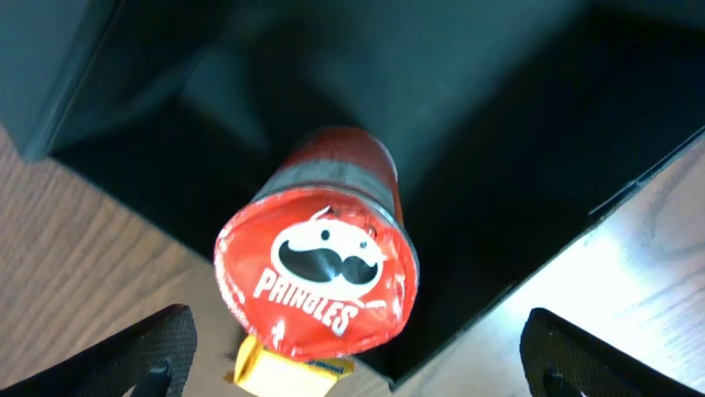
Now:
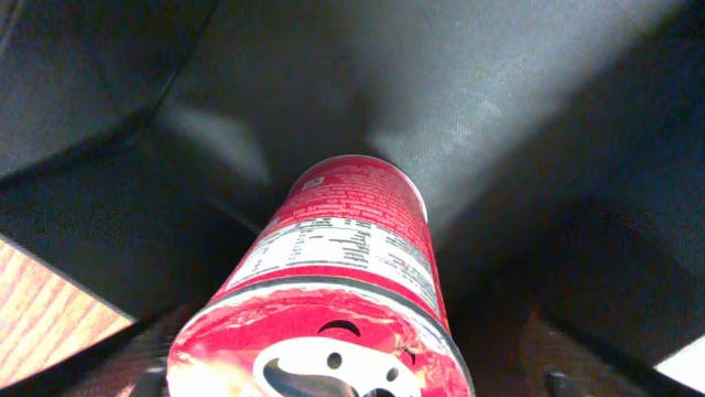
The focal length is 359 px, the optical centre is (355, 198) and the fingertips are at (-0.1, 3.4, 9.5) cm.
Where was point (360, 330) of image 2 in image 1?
[340, 215]
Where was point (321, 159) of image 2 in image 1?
[311, 130]
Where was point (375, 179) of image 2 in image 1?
[352, 139]
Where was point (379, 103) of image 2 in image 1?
[356, 88]
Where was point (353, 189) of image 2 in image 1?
[336, 144]
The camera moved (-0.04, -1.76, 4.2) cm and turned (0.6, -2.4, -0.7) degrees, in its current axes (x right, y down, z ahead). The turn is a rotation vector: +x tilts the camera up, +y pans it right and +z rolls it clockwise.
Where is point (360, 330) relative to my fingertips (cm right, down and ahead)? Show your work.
In image 1: (340, 215)
Lens distortion: small
Without the rotation = (340, 215) rotated by (-0.6, 2.4, 0.7) degrees = (355, 219)
Shift in y = 219 - 330 = -111 px
Pixels from centre = 219 - 198 = 21 px
Depth = (focal length × move down - pixels from centre × move ahead) / shift = (359 × (-1.76) - 21 × 4.2) / (-111) = (-631.84 - 88.2) / (-111) = -720.04 / (-111) = 6.5 cm
Right of the camera = (x - centre x) × depth / focal length = (360 - 355) × 6.5 / 359 = 0.1 cm
Down from the camera = (y - centre y) × depth / focal length = (330 - 198) × 6.5 / 359 = 2.4 cm
Offset = (right, down, depth) - fingertips = (0.1, 2.4, 6.5) - (-0.1, 3.4, 9.5) = (0.2, -1.0, -3.0) cm
Between the fingers? no
